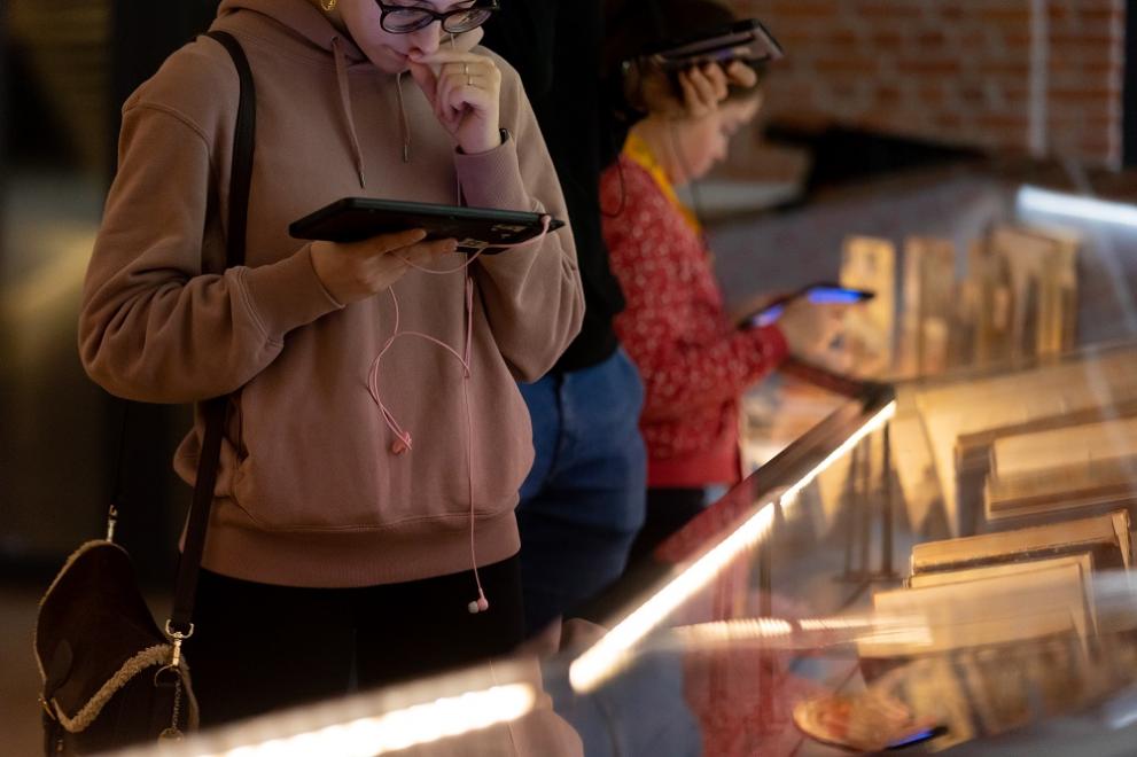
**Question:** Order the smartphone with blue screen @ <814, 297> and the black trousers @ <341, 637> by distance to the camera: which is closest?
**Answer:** the black trousers

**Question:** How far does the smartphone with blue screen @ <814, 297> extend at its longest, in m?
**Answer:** 0.218 metres

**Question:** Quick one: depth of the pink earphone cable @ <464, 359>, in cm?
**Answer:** 253.1 centimetres

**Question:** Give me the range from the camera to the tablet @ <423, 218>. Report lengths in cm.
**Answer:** 229.0 centimetres

